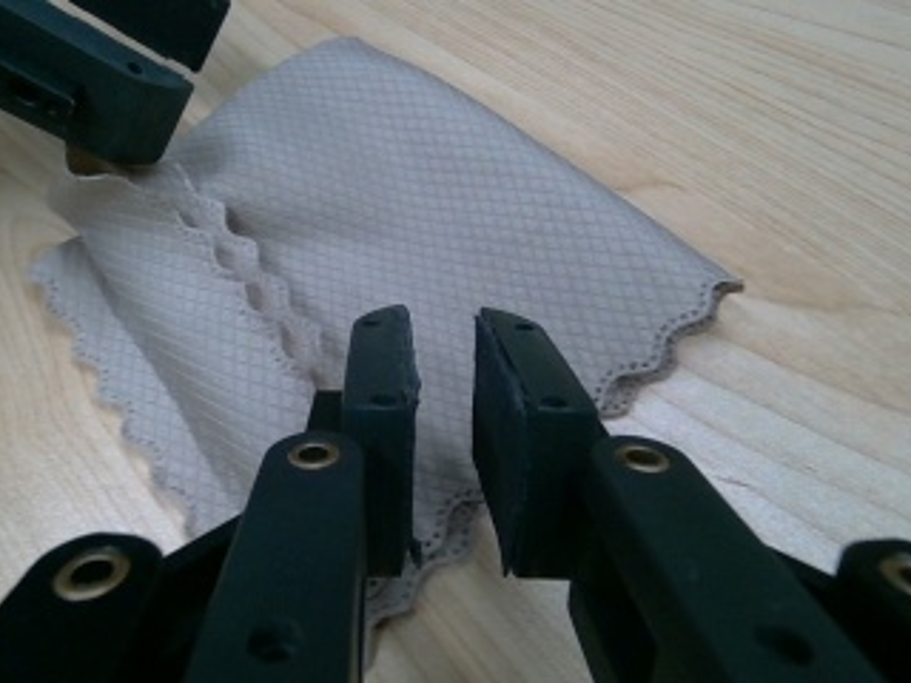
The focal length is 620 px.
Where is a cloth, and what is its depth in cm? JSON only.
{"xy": [402, 183], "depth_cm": 15.7}
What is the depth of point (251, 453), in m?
0.106
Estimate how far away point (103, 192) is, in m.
0.144
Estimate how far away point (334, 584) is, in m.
0.050
